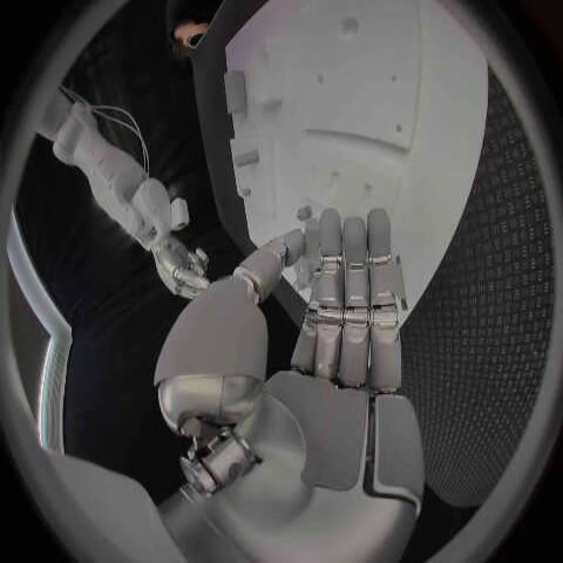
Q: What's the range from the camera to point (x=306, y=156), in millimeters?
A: 154
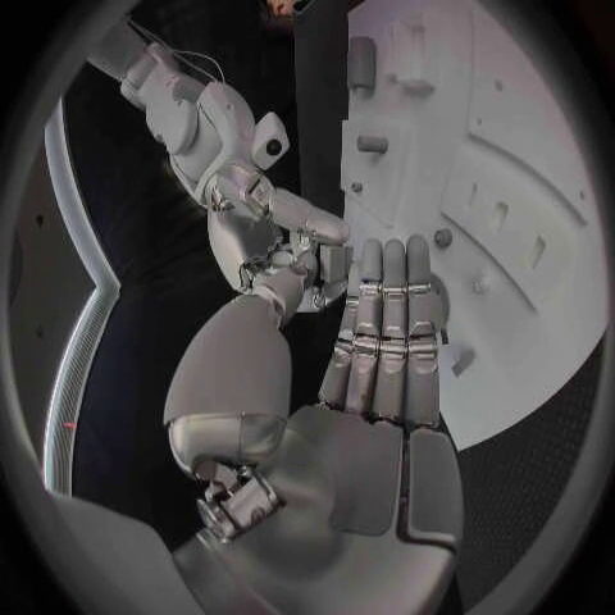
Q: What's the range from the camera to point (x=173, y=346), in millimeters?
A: 701
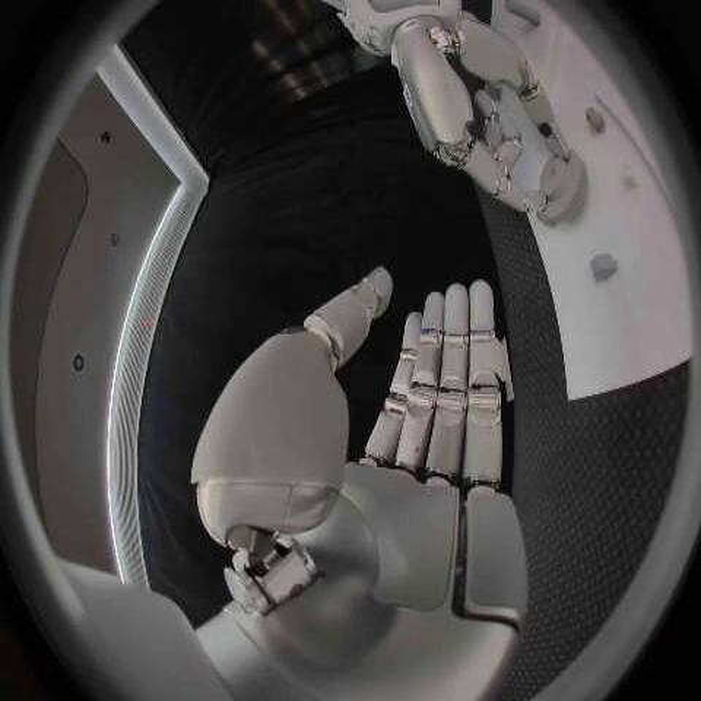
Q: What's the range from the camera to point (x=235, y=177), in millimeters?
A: 1039
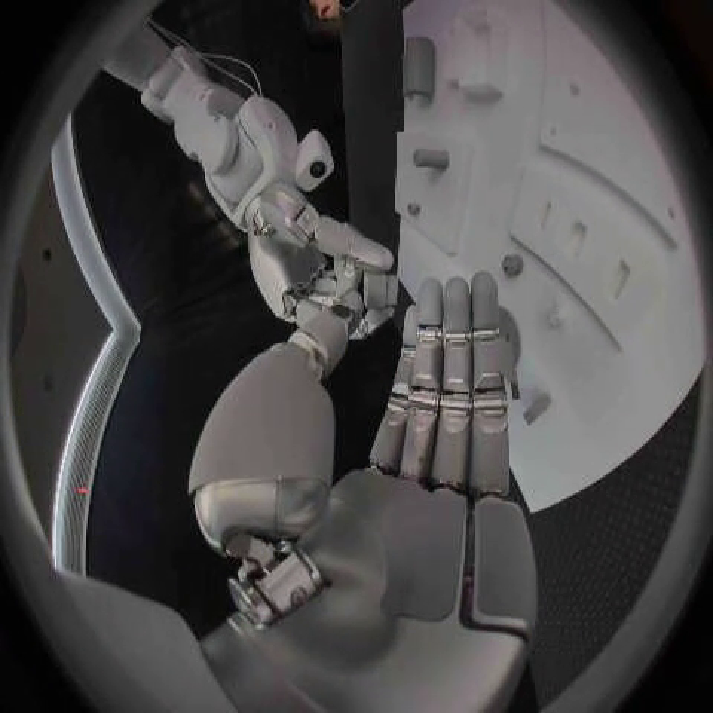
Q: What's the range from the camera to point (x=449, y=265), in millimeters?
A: 224
